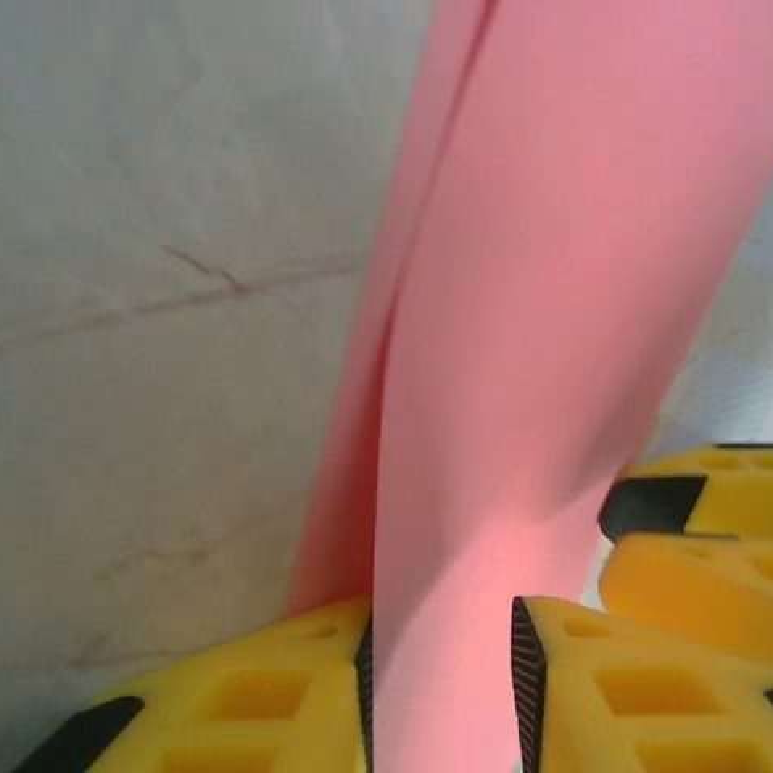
(1) By how much should the gripper move forward to bring its tips level with the thin salmon-pink paper sheet at 595,145 (meters)? Answer in JSON.
Solution: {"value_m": 0.024}
(2) How much do I need to move up or down, in my own frame, to center the gripper on the thin salmon-pink paper sheet at 595,145 (meters)? Answer in JSON. Positive means down.
Solution: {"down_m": -0.064}
(3) How far should the hand move laterally to line up with the thin salmon-pink paper sheet at 595,145 (meters)? Answer in JSON. Count left as positive.
Solution: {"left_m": -0.020}
